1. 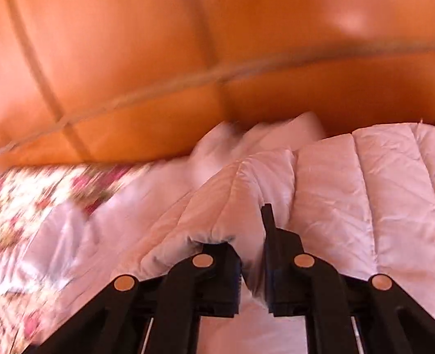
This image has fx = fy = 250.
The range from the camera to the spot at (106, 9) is 29.8 cm.
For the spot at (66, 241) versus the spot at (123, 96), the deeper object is the spot at (123, 96).
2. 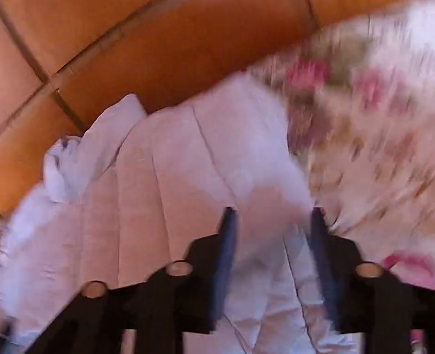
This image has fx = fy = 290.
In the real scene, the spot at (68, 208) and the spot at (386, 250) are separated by 33.0 cm, point to point.
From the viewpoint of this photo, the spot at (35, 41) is 32.7 cm away.
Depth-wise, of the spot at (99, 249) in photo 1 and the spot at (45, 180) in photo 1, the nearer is the spot at (99, 249) in photo 1.
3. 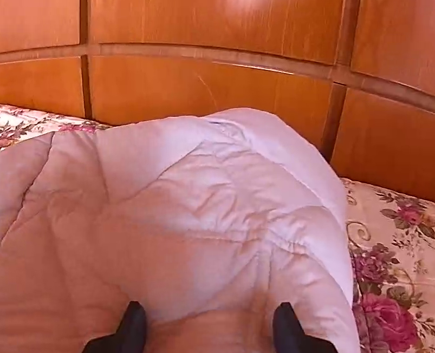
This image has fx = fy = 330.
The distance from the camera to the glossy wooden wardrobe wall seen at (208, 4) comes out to 41.8 cm.
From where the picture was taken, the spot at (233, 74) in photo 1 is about 33.6 cm away.
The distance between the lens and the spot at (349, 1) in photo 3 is 36.3 cm.
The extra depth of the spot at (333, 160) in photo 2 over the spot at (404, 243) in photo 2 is 6.6 cm.
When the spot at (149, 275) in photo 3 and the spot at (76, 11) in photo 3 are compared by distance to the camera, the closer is the spot at (149, 275) in photo 3.
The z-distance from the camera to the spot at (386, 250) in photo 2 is 14.2 cm.
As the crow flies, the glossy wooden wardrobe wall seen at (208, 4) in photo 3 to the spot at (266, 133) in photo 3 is 30.5 cm.
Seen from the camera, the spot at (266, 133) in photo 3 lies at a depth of 20.4 cm.
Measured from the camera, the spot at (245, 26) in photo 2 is 35.1 cm away.
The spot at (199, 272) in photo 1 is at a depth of 7.3 cm.
